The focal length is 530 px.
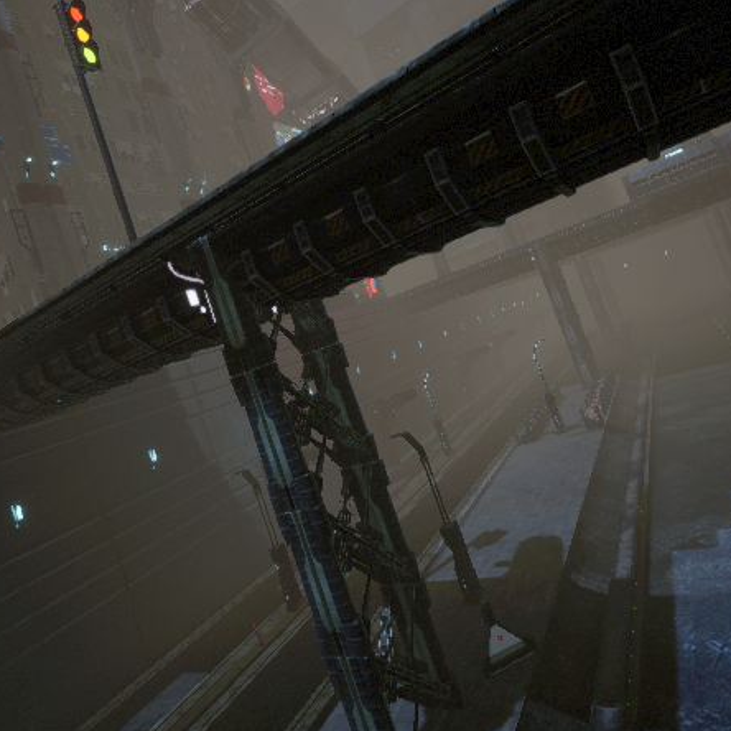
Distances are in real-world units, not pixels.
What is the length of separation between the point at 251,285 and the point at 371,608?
1385cm

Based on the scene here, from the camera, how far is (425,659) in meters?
13.4

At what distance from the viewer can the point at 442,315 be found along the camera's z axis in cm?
5519

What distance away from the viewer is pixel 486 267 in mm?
42389

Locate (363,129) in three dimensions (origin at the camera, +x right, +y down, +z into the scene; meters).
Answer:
(-0.04, -3.90, 8.29)

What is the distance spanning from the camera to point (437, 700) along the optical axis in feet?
44.5

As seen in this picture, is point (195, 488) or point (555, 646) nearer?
point (555, 646)

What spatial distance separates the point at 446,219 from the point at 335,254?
2.05 m

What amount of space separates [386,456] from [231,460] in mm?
14872

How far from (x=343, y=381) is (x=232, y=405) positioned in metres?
16.2

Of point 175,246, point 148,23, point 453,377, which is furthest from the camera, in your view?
point 453,377

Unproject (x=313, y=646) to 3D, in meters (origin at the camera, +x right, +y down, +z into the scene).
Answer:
(-1.74, 9.11, 18.33)

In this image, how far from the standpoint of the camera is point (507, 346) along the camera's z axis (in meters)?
70.6

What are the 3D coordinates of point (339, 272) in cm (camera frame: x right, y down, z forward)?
(-48, -176, 962)

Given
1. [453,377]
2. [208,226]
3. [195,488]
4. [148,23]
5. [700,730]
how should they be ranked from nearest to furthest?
[208,226], [700,730], [195,488], [148,23], [453,377]

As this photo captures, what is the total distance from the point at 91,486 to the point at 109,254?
21.1 metres

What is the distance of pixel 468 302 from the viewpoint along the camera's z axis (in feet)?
206

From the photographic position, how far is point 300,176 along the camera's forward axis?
8756mm

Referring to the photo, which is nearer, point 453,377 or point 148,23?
point 148,23

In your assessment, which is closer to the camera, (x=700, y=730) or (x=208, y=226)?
(x=208, y=226)

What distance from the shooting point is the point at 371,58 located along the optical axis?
237 feet

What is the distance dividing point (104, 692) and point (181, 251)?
16.8 m

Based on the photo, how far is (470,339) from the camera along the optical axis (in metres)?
59.4
